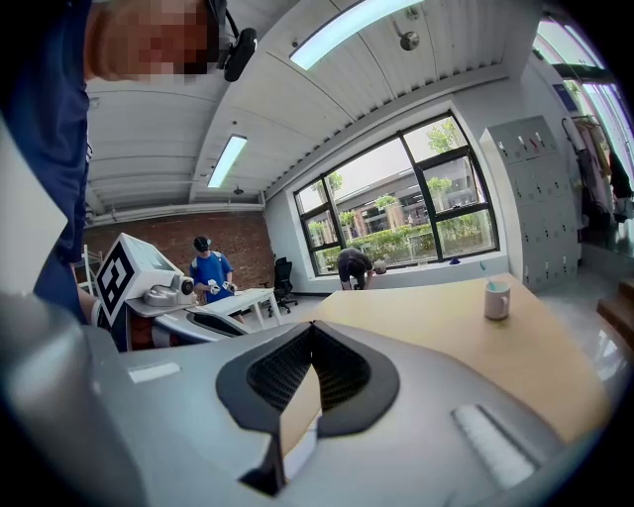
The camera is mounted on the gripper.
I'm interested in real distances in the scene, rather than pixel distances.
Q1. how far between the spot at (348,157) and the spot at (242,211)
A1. 2.76 metres

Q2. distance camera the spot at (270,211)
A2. 3.74 metres

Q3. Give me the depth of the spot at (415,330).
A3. 0.39 metres

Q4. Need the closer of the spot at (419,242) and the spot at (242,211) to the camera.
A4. the spot at (419,242)

